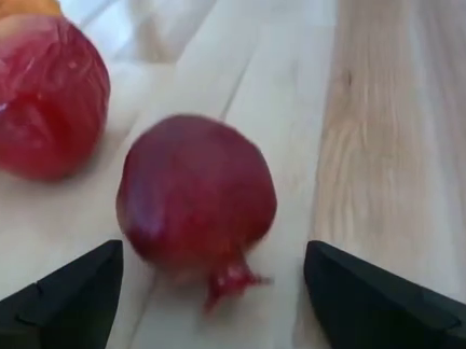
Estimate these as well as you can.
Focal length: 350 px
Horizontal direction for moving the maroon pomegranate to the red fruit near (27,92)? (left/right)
left
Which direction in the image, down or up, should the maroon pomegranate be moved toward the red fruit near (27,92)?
up
